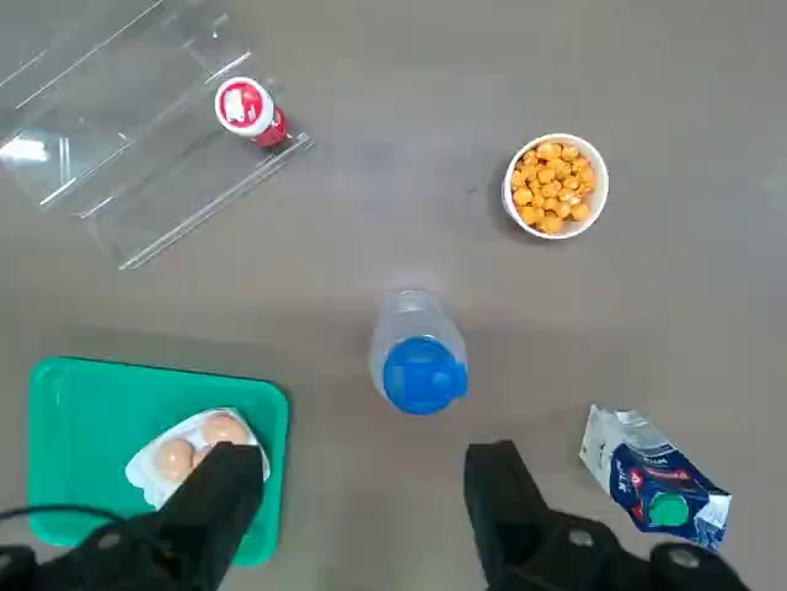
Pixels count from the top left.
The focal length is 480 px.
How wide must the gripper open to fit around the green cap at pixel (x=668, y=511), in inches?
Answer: Roughly 1.5 in
